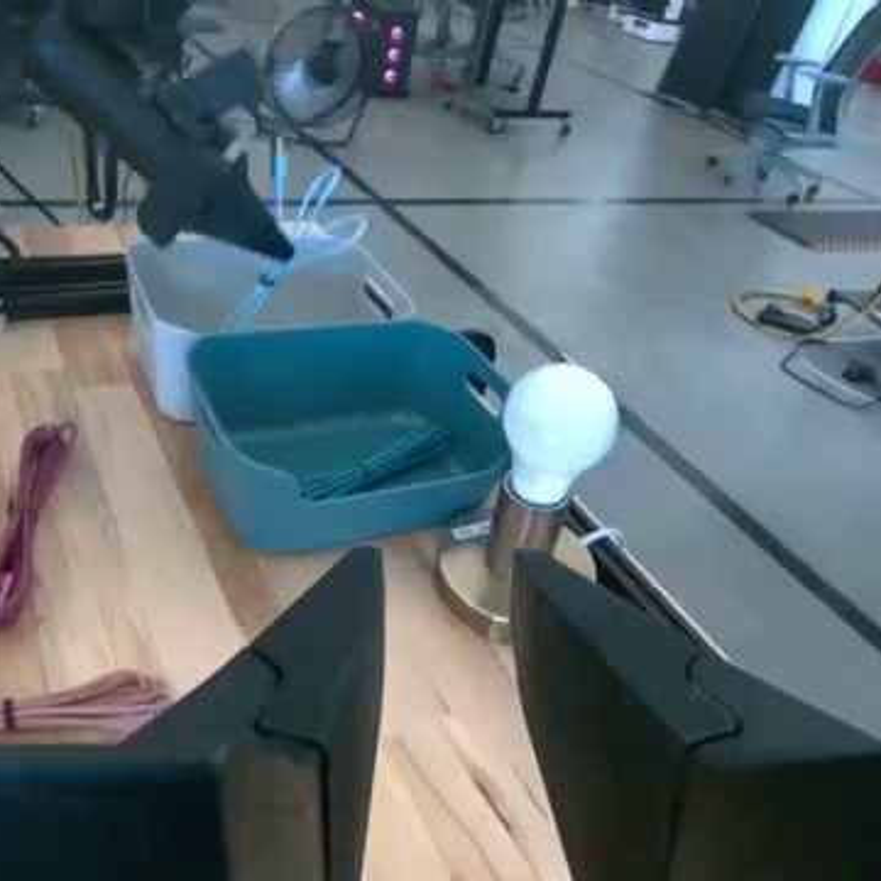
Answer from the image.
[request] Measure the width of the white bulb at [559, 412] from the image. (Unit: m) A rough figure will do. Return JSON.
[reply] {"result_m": 0.05}
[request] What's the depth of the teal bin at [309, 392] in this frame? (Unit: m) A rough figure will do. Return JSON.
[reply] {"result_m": 0.57}
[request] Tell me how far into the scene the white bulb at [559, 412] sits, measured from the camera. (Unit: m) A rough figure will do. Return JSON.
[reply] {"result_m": 0.40}
